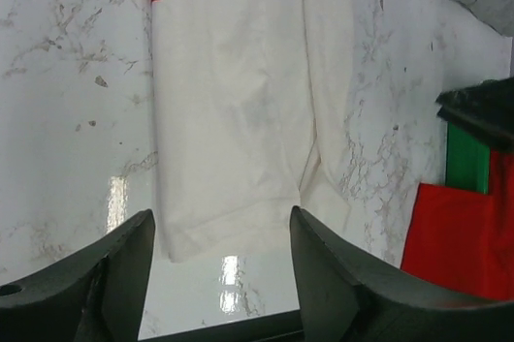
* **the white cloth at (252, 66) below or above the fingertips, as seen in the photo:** Above
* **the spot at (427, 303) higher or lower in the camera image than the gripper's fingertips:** Lower
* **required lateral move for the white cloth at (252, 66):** Right
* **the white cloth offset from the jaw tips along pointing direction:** 0.24 m
